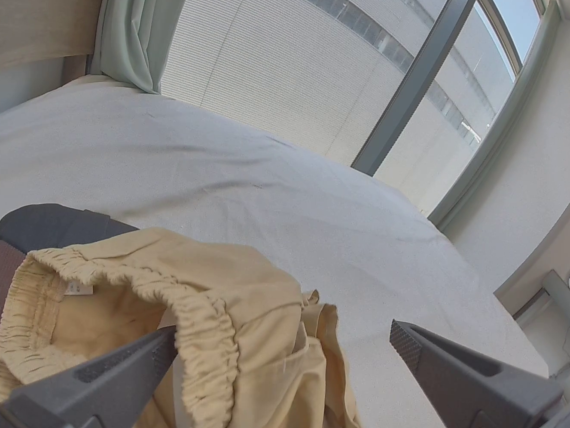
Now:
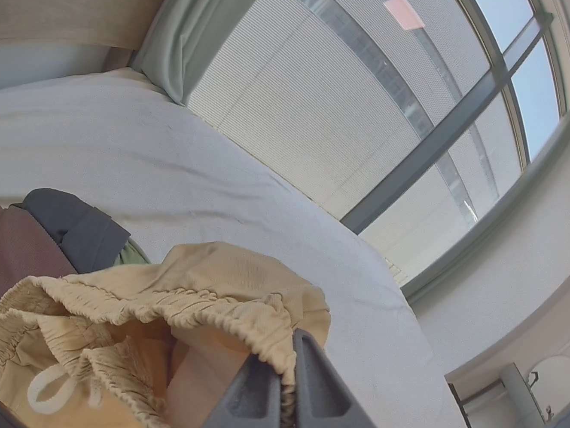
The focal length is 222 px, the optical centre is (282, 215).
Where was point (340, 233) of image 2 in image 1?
[357, 178]
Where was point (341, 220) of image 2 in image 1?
[351, 165]
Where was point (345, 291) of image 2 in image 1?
[386, 233]
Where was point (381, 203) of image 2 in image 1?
[388, 137]
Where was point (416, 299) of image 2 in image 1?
[444, 226]
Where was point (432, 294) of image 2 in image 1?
[458, 219]
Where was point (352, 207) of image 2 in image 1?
[358, 151]
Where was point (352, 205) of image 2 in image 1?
[357, 150]
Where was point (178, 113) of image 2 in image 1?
[154, 101]
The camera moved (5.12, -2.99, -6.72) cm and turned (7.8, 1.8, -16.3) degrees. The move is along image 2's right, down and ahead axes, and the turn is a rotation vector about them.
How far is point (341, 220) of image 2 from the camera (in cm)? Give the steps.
Match in image 1: (351, 165)
Lens distortion: small
With the camera's turn undone = (351, 165) rotated by (-7.8, -1.8, 16.3) degrees = (349, 216)
Parallax in x = 349 - 341 = 8 px, too small to triangulate
Depth: about 161.0 cm
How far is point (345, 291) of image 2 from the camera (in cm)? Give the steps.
Match in image 1: (386, 233)
Lens distortion: too large to triangulate
Depth: about 73.3 cm
